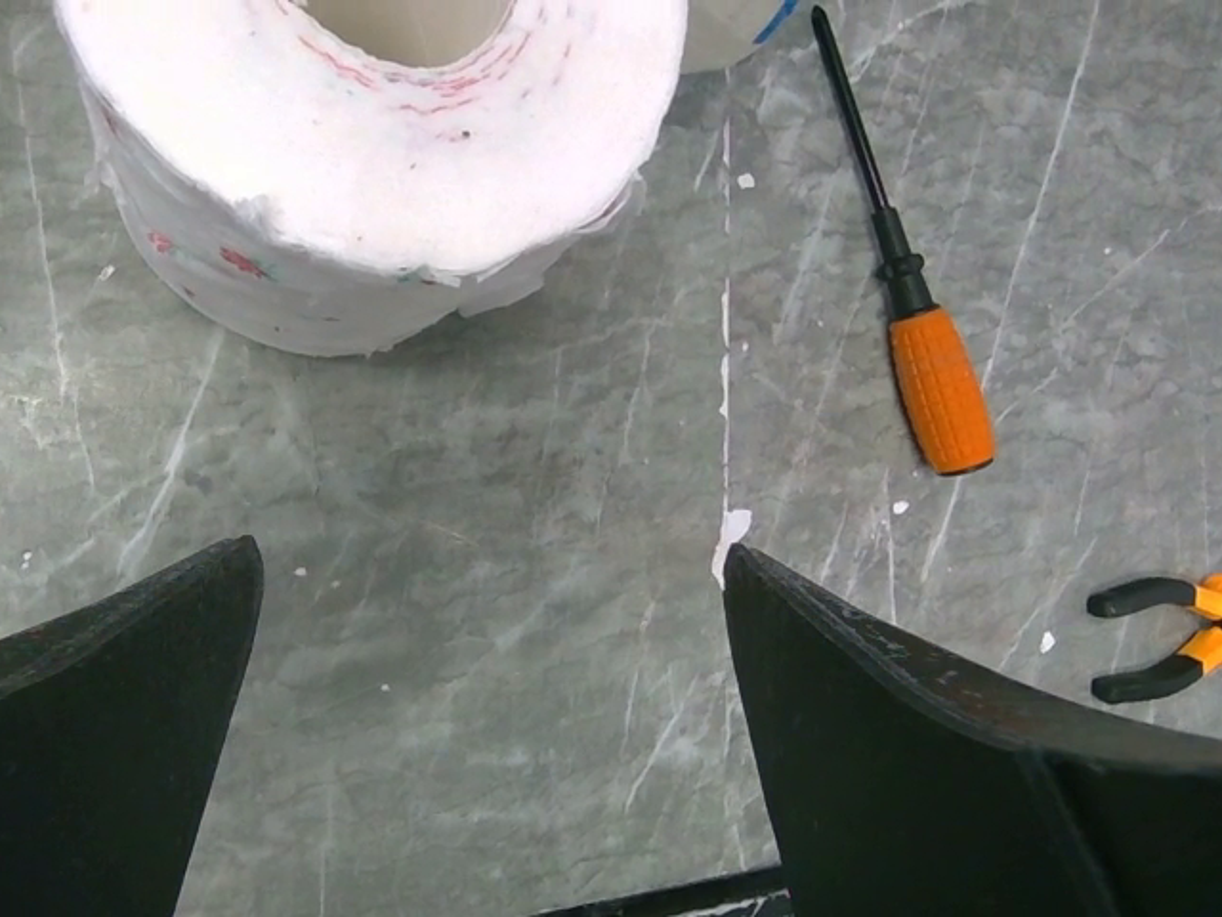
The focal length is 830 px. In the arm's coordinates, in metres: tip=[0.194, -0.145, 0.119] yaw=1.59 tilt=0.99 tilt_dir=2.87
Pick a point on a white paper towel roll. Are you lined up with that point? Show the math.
White paper towel roll: at (359, 190)
Spot straight below the gripper: (355, 532)
Offset right in the image: about -0.027 m
Offset up in the image: about 0.062 m
Image right, in the arm's axes = (cos(yaw), sin(yaw)) = (cos(1.59), sin(1.59)) = (-0.019, 1.000)
Image up, in the arm's axes = (-sin(yaw), cos(yaw)) = (-1.000, -0.019)
Move = offset right * image right + offset up * image up = -0.027 * (-0.019, 1.000) + 0.062 * (-1.000, -0.019) = (-0.061, -0.028) m
Target = tip + move = (0.194, -0.145) + (-0.061, -0.028) = (0.133, -0.173) m
Length of the move = sqrt((-0.061)^2 + (-0.028)^2) = 0.067 m
Lined up (within 0.02 m)? 0.067 >= 0.02, so no
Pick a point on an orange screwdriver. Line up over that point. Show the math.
Orange screwdriver: at (938, 383)
Spot straight below the gripper: (355, 532)
Offset right in the image: about 0.213 m
Offset up in the image: about 0.057 m
Image right, in the arm's axes = (cos(yaw), sin(yaw)) = (cos(1.59), sin(1.59)) = (-0.019, 1.000)
Image up, in the arm's axes = (-sin(yaw), cos(yaw)) = (-1.000, -0.019)
Move = offset right * image right + offset up * image up = 0.213 * (-0.019, 1.000) + 0.057 * (-1.000, -0.019) = (-0.061, 0.212) m
Target = tip + move = (0.194, -0.145) + (-0.061, 0.212) = (0.133, 0.067) m
Length of the move = sqrt((-0.061)^2 + 0.212^2) = 0.221 m
Lined up before moving (within 0.02 m)? 0.221 >= 0.02, so no
